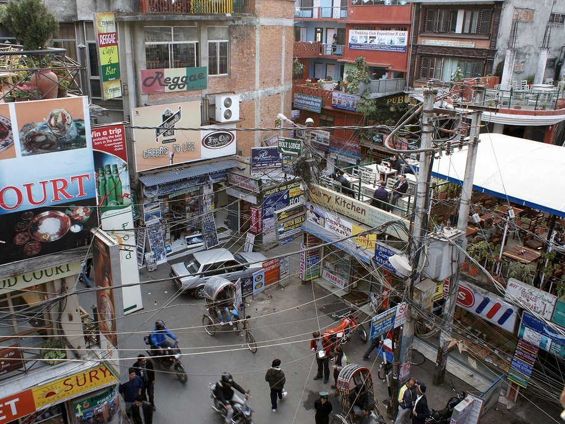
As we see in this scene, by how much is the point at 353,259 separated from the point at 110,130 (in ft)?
31.7

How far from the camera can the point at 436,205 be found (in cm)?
1645

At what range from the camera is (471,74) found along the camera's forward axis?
27619mm

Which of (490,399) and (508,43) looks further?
(508,43)

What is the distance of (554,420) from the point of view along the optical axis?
13.0m

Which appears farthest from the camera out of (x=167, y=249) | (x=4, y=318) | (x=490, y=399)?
(x=167, y=249)

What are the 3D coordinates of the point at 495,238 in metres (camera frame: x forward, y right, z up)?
(15.30, 6.62, -0.81)

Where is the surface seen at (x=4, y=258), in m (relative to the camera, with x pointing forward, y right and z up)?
(10.92, -6.30, -1.05)

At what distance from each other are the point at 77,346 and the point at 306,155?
28.4 feet

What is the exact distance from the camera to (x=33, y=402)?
10.8 meters

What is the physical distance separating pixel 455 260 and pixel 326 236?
6.57 m

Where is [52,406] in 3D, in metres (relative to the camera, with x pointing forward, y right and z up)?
(11.45, -5.46, -4.62)

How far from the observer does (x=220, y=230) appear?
24.2 meters

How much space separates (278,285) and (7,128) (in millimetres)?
11944

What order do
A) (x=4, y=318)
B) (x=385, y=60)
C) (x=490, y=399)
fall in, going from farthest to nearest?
(x=385, y=60) → (x=490, y=399) → (x=4, y=318)

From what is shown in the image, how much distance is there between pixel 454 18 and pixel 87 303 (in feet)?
79.6

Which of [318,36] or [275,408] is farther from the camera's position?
[318,36]

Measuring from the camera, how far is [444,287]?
14.8 metres

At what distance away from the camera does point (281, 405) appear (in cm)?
1381

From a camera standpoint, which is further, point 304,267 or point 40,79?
point 304,267

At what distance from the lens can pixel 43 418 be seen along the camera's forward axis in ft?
37.9

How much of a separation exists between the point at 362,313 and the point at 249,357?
468cm

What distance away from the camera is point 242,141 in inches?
975
